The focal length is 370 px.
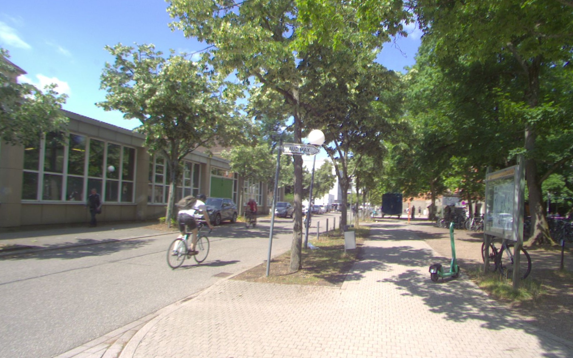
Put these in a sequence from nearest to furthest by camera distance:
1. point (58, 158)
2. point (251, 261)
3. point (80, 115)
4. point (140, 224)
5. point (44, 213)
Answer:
point (251, 261) < point (44, 213) < point (80, 115) < point (58, 158) < point (140, 224)

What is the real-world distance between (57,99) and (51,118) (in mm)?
762

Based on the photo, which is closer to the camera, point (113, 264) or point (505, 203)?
point (505, 203)

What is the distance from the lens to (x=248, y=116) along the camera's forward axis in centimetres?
1748

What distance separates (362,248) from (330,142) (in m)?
8.15

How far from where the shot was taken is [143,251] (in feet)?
36.1

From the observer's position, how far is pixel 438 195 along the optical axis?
49066 mm

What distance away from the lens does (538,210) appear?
1309 cm

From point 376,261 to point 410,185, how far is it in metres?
37.1

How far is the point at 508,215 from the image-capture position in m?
6.52

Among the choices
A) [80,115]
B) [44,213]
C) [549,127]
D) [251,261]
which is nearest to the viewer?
[251,261]

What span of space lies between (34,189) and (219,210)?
9.13 m

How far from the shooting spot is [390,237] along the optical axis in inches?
690

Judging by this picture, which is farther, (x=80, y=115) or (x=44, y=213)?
(x=80, y=115)

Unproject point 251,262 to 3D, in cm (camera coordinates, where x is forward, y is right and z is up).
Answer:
(1008, -93, -219)

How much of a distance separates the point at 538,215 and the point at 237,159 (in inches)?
767

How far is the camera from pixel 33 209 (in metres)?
15.5

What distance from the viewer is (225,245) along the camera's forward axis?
43.8ft

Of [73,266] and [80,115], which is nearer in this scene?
[73,266]

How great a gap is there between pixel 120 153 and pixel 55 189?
438cm

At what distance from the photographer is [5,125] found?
38.1ft

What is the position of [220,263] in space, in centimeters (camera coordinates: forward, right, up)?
(972, -171, -212)

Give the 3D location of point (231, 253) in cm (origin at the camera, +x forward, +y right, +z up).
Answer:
(1144, -167, -222)
